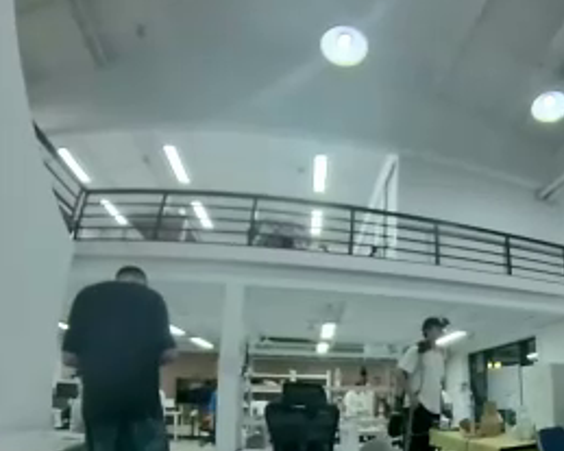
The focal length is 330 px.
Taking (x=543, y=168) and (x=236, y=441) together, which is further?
(x=543, y=168)

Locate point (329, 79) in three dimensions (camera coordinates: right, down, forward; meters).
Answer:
(0.650, -2.392, 5.556)

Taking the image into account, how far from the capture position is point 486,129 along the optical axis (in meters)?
5.769

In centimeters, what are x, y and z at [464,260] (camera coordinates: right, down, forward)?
(286.6, 43.5, 474.9)

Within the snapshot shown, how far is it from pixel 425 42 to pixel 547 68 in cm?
202.0

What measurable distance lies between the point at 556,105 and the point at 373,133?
3.009 metres

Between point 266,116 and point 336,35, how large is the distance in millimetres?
2077

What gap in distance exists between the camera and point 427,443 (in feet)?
8.030

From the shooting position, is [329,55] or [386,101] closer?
[329,55]

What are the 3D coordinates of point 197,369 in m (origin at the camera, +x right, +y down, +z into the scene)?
(-2.444, 3.620, 8.620)

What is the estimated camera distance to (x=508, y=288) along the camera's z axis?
4.194 meters

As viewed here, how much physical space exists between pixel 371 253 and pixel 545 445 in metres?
3.974

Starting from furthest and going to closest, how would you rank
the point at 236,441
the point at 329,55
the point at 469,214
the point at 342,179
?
the point at 342,179, the point at 469,214, the point at 329,55, the point at 236,441

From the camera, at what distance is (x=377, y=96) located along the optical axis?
18.725ft

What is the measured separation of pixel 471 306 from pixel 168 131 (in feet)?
18.940

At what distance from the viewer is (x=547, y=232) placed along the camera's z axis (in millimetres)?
5065

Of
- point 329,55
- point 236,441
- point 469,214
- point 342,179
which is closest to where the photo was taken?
point 236,441

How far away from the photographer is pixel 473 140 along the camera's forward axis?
579.2cm

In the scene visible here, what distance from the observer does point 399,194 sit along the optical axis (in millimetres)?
5466

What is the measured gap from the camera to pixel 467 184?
5587 mm

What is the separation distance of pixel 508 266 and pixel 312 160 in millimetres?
4536

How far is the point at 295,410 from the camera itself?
208.3cm
